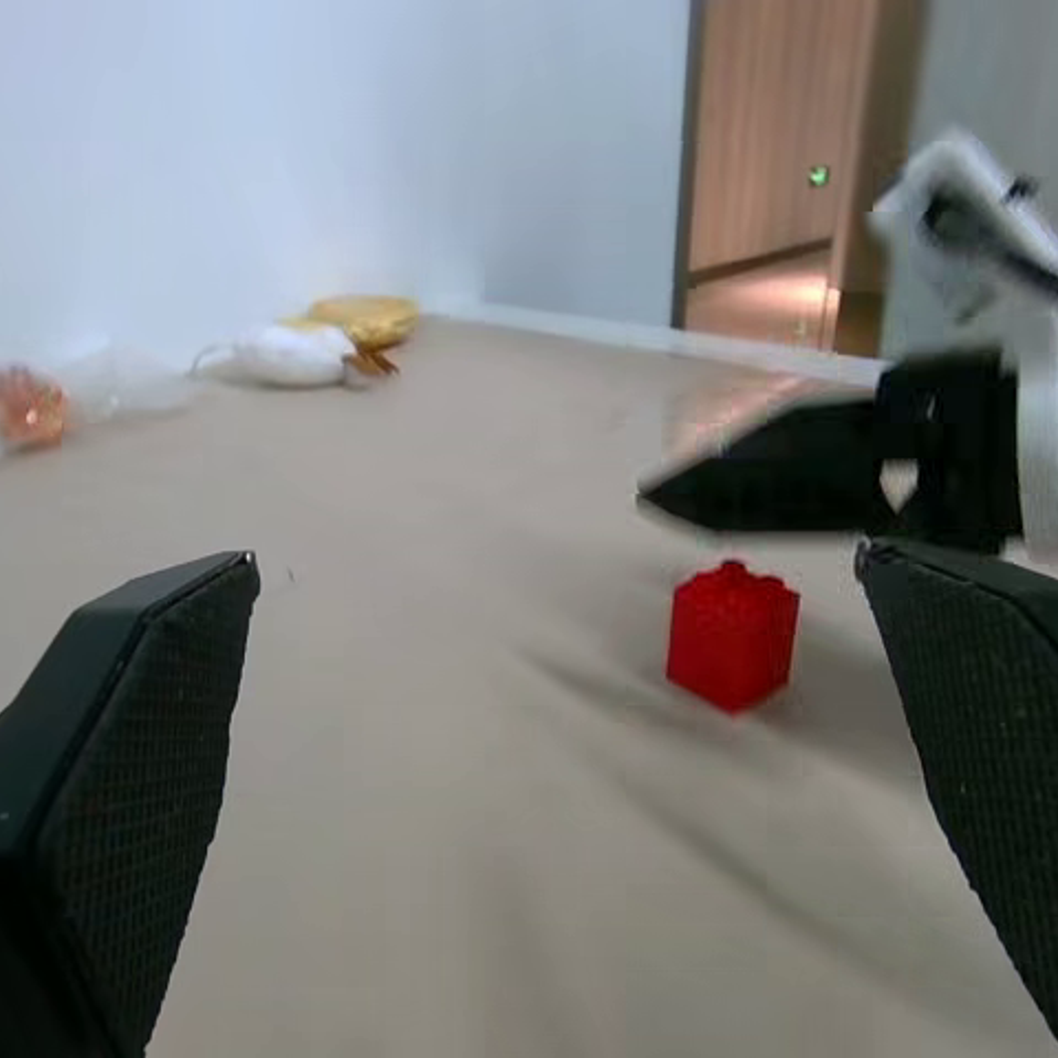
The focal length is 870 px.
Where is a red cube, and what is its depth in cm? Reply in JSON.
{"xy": [732, 616], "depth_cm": 27.5}
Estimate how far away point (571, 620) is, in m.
0.34
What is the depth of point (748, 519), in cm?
27.5
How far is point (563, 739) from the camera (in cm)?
27.9
